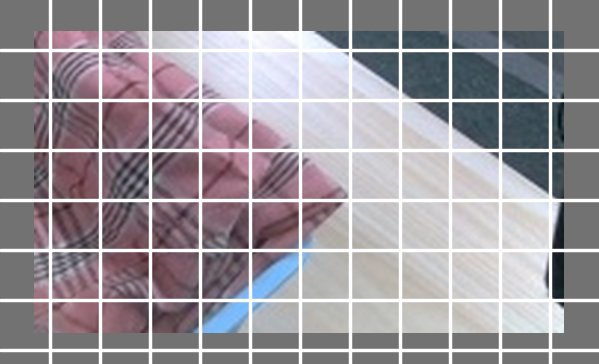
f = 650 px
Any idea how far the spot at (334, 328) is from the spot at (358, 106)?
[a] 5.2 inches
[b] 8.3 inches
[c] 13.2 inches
a
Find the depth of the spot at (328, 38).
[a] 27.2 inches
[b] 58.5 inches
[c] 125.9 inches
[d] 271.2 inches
b
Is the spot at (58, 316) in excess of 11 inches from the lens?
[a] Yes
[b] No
b
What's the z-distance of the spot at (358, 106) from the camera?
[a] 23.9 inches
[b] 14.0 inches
b
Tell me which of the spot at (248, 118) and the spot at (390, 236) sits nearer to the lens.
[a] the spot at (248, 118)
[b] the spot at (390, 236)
a
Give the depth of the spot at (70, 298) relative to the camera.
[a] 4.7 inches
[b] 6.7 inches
b
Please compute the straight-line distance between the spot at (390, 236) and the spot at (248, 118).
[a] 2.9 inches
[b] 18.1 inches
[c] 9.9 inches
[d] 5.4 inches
d
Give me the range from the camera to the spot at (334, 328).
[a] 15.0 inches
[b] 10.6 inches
b
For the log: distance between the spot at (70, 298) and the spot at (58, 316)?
0.3 inches
